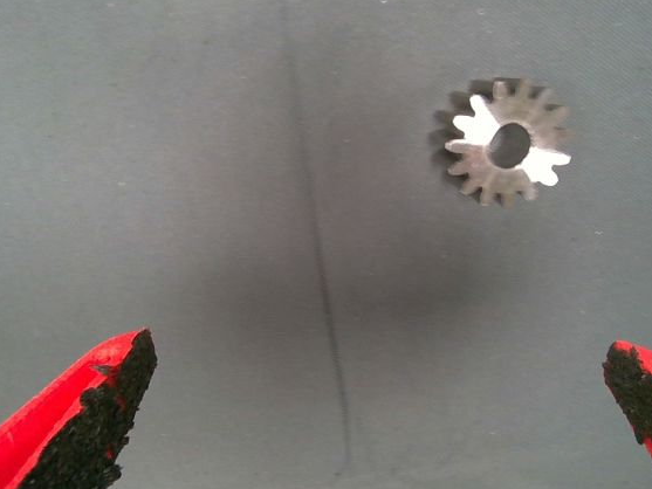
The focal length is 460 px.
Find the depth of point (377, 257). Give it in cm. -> 19.6 cm
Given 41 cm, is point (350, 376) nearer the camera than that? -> yes
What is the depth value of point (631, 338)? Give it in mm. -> 216 mm
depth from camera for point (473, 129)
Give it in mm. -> 151 mm
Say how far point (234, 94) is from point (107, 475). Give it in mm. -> 133 mm
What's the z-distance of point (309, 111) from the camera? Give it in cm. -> 17.3 cm
